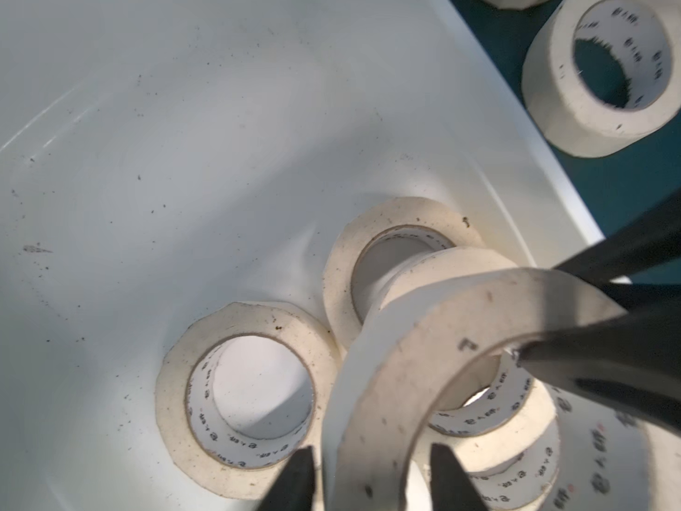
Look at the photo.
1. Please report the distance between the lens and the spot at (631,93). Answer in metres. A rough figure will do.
approx. 0.24 metres
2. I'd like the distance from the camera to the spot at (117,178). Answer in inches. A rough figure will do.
approx. 10 inches
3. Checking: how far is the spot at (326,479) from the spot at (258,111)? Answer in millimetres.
approx. 233 millimetres
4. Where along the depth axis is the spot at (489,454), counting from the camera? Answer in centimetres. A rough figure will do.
approx. 16 centimetres
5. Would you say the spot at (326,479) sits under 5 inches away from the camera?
yep
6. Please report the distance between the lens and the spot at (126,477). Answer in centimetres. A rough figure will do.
approx. 23 centimetres
